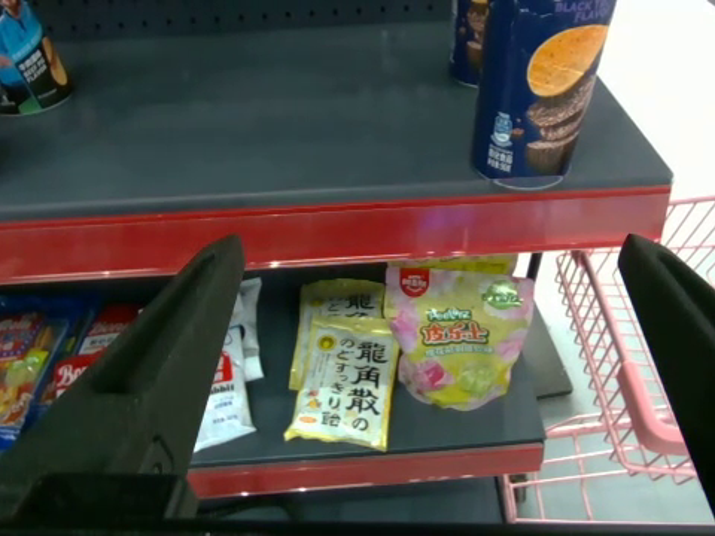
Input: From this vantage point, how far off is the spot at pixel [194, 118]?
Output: roughly 401 mm
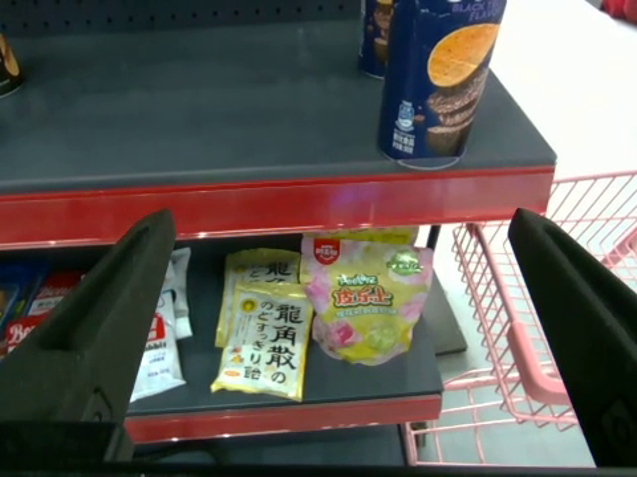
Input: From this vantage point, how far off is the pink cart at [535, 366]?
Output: roughly 422 mm
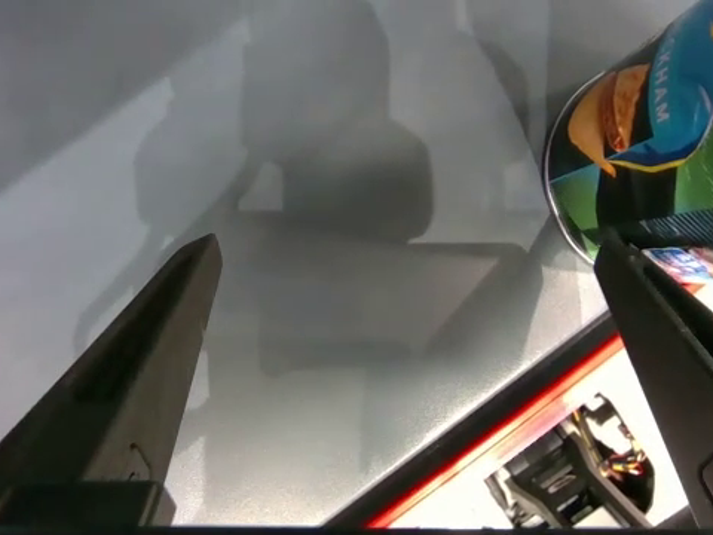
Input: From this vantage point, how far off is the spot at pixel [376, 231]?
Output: roughly 154 mm
